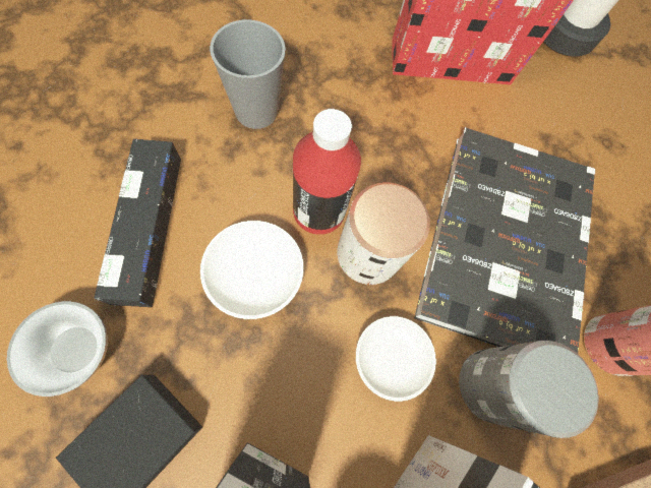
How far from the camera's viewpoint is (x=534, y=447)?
399 mm

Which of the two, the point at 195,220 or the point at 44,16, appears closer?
the point at 195,220

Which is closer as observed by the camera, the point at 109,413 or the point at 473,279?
the point at 109,413

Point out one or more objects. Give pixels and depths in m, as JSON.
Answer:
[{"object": "can", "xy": [381, 232], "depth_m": 0.343}, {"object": "bowl", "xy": [396, 358], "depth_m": 0.413}]

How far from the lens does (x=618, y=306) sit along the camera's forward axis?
456 mm

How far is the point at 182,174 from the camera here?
467mm

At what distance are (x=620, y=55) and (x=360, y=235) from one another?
556 mm

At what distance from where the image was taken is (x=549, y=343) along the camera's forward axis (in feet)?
1.066

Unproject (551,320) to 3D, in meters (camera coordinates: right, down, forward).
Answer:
(0.243, 0.082, 0.418)

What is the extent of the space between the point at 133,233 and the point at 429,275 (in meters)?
0.317

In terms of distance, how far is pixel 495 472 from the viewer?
0.842ft

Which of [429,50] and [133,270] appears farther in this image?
[429,50]

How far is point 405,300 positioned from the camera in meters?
0.438

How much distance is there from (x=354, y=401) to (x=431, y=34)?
0.436 meters

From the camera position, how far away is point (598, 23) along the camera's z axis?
556 millimetres

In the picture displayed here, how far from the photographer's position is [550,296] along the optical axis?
1.400 ft

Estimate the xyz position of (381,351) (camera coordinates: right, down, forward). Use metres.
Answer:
(0.060, 0.114, 0.414)

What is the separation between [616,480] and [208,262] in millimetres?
461
